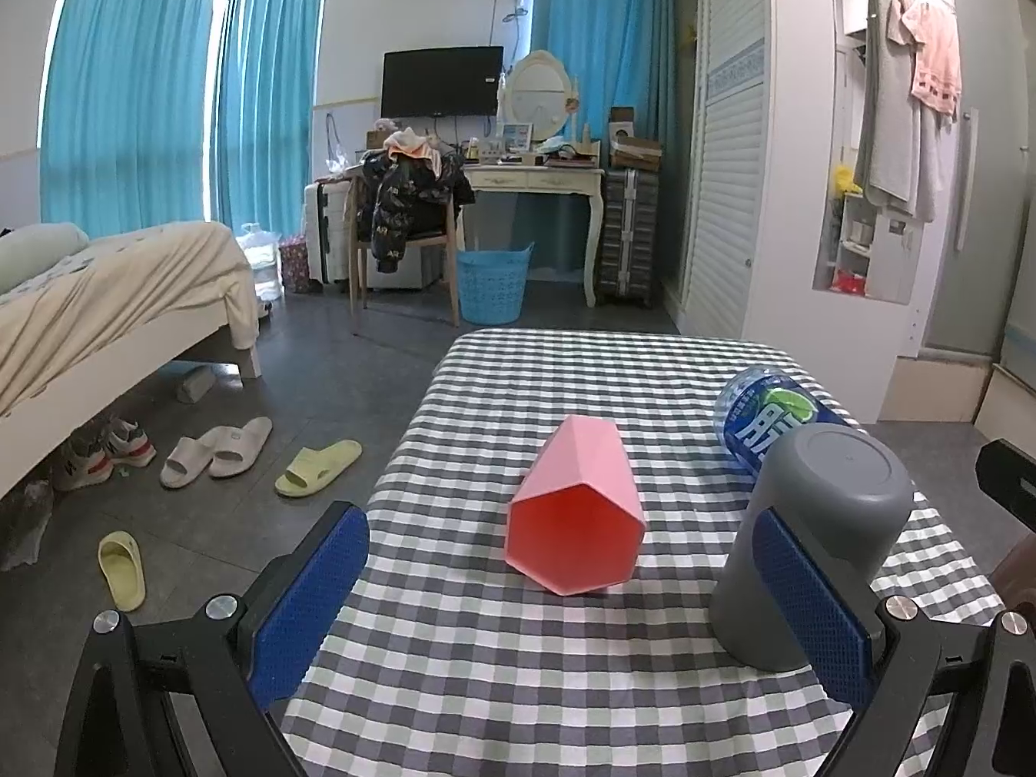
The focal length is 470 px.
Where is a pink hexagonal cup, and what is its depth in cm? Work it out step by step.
Pixel: (577, 509)
Opposite edges: (511, 501), (644, 512)
Apparent span = sqrt((644 - 511)**2 + (512 - 501)**2) = 133 px
Real span ~ 6.0 cm
Depth = focal length * real span / apparent span = 470 * 6.0 / 133 = 21.2 cm
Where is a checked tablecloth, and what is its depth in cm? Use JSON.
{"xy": [577, 732], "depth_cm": 15.1}
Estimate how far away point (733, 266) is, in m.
1.414
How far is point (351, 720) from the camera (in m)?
0.142
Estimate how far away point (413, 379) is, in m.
1.585
